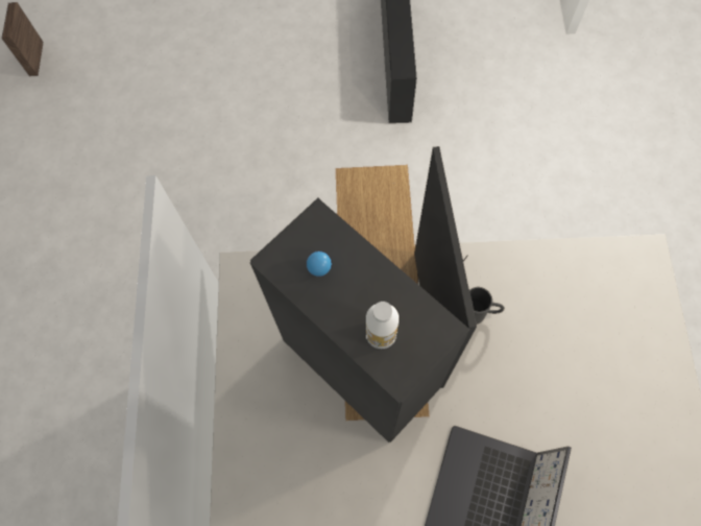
Question: Is the distance from the camera to the bottle at [382, 325] greater than the distance to the mug at [483, 303]?
a) Yes b) No
Answer: b) No

Question: Which is further into the scene, the surface at [485, 338] or the ball at [318, 263]?
a) the surface at [485, 338] b) the ball at [318, 263]
Answer: a) the surface at [485, 338]

Question: Looking at this photo, what's the depth of the surface at [360, 225]?
a) 4.3 ft b) 2.2 ft c) 6.1 ft d) 3.1 ft
Answer: c) 6.1 ft

Question: How far back from the lens is the surface at [331, 257]?
a) 8.4 ft b) 4.0 ft
Answer: b) 4.0 ft

Question: 4.3 ft: is the surface at [520, 130] farther than that from the camera?
a) Yes b) No
Answer: a) Yes

Question: I'd like the distance from the camera to the surface at [622, 314].
a) 5.7 ft b) 3.1 ft
Answer: a) 5.7 ft

Question: Where along the depth axis is the surface at [117, 461], counting from the camera?
a) 3.8 ft b) 7.7 ft
Answer: b) 7.7 ft

